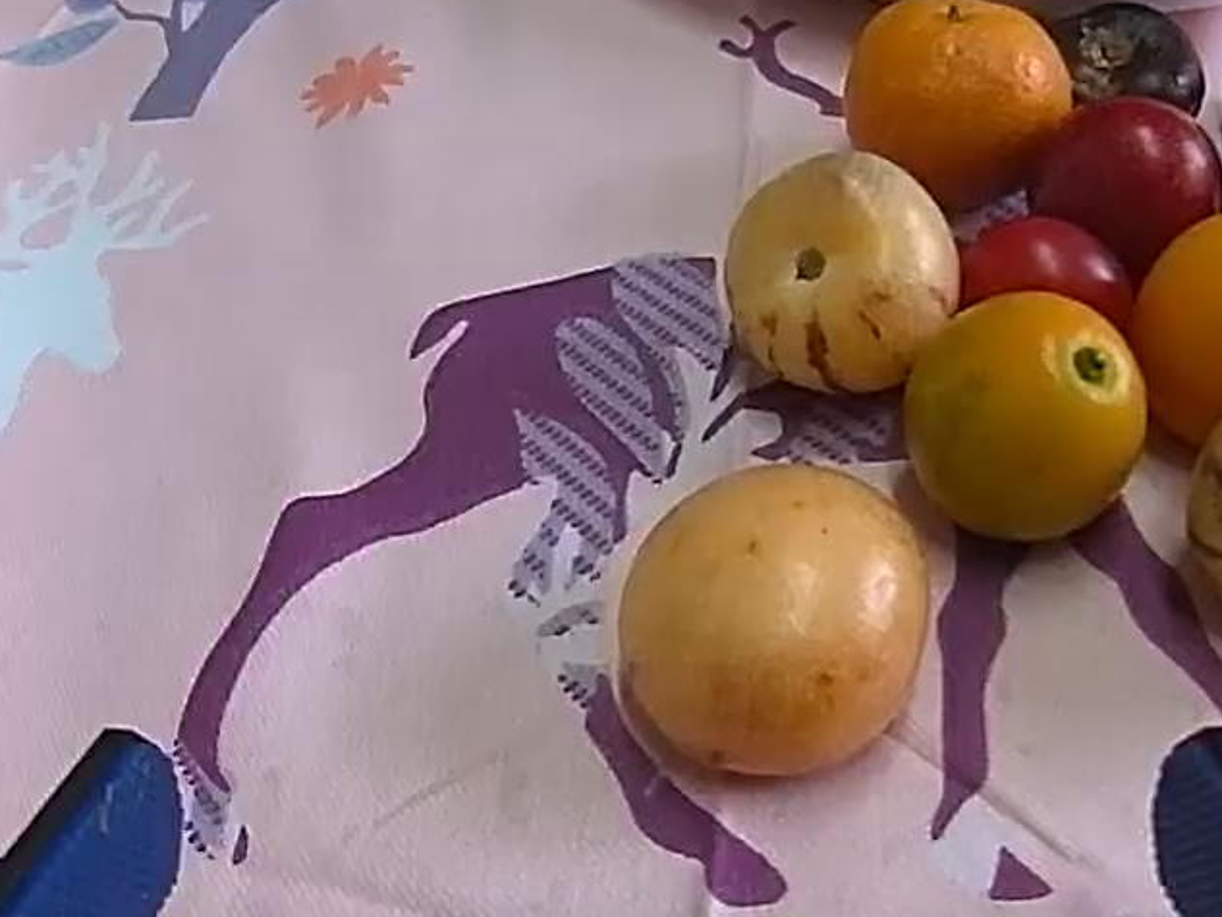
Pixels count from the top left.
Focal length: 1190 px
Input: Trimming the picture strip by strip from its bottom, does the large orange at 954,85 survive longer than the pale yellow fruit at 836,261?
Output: Yes
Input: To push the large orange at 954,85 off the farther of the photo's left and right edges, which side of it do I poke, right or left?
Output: Right
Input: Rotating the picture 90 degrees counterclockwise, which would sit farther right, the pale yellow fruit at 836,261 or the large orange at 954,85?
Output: The pale yellow fruit
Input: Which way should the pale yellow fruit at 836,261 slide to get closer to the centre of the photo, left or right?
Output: Left
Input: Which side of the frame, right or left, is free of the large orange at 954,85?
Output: Left
